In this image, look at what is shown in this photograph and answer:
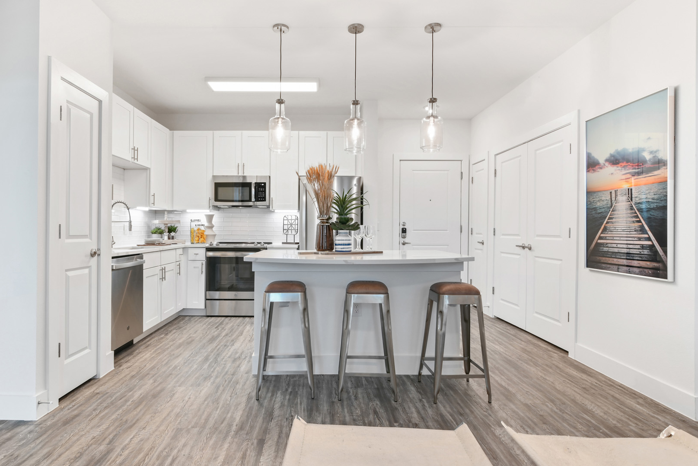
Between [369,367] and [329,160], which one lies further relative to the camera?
[329,160]

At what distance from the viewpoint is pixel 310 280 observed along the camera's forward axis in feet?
10.4

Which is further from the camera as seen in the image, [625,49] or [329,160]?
[329,160]

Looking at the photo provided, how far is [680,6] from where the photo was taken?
2823mm

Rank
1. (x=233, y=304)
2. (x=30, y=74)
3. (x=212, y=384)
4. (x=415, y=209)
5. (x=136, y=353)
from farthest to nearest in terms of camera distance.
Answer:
(x=415, y=209) > (x=233, y=304) > (x=136, y=353) > (x=212, y=384) > (x=30, y=74)

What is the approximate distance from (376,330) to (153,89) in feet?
12.6

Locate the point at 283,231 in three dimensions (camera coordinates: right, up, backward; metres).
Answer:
(-0.93, 0.02, -6.06)

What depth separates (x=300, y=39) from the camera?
3710 mm

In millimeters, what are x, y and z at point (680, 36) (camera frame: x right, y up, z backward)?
(2002, 1191, -2809)

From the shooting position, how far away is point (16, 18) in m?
2.37

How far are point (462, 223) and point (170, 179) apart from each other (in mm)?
4120

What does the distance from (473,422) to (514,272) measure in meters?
2.80

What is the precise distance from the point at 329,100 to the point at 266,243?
2.03 metres

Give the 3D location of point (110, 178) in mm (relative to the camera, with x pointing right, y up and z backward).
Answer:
(-1794, 406, -3155)

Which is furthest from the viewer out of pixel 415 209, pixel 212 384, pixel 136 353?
pixel 415 209

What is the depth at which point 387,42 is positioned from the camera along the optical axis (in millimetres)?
3812

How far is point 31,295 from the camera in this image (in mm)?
2333

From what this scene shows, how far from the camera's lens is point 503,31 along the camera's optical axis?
3.65 metres

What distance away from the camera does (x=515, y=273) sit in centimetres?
493

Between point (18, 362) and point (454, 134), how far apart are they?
18.8 feet

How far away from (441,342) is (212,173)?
13.3ft

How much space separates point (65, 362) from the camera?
2.61 meters
